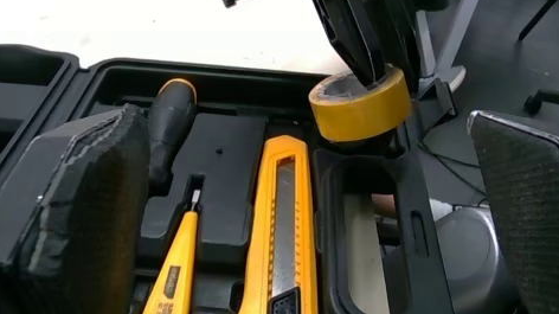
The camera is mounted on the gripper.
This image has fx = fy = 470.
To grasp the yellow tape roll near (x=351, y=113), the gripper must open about 4.8 cm.
